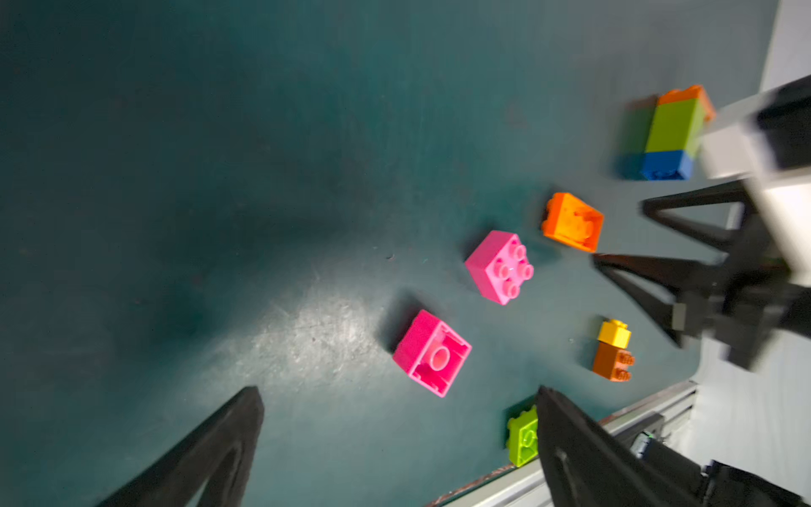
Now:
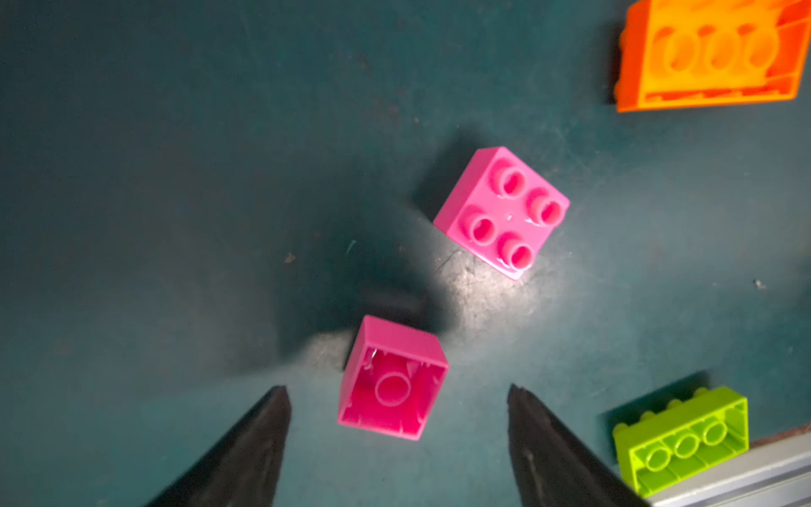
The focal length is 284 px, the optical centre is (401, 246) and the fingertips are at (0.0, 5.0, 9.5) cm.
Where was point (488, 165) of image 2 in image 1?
[509, 240]
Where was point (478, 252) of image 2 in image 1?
[496, 283]
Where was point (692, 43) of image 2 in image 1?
[571, 217]
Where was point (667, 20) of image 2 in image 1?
[566, 205]
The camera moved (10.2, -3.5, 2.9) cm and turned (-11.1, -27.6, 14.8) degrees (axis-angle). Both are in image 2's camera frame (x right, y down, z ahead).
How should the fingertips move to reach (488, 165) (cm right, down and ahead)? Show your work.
Match in image 1: (509, 240)
Lens distortion: small
With the camera's turn undone = (509, 240) rotated by (11.1, 27.6, -14.8) degrees = (712, 105)
Disparity in x = 712 - 488 = 224 px
Pixels from centre = 712 - 401 = 311 px
Depth = (focal length × move right - pixels from centre × move ahead) / disparity = (284 × 10.2 - 311 × 2.9) / 224 = (2896.8 - 901.9) / 224 = 1994.9 / 224 = 8.9 cm
Right of the camera ≈ 2.8 cm
Down from the camera ≈ -2.4 cm
Offset = (right, down, depth) - fingertips = (2.8, -2.4, 8.9) - (0.0, 5.0, 9.5) = (2.8, -7.4, -0.6) cm
If I closed now, would that point be between the fingertips? no
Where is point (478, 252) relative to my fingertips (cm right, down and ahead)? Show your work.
Match in image 1: (496, 283)
Lens distortion: small
With the camera's turn undone = (496, 283) rotated by (11.1, 27.6, -14.8) degrees = (697, 173)
Disparity in x = 697 - 478 = 219 px
Pixels from centre = 697 - 401 = 296 px
Depth = (focal length × move right - pixels from centre × move ahead) / disparity = (284 × 10.2 - 296 × 2.9) / 219 = (2896.8 - 858.4) / 219 = 2038.4 / 219 = 9.3 cm
Right of the camera = (x - centre x) × depth / focal length = (478 - 401) × 9.3 / 284 = 2.5 cm
Down from the camera = (y - centre y) × depth / focal length = (252 - 246) × 9.3 / 284 = 0.2 cm
Offset = (right, down, depth) - fingertips = (2.5, 0.2, 9.3) - (0.0, 5.0, 9.5) = (2.5, -4.8, -0.2) cm
If I closed now, would that point be between the fingertips? no
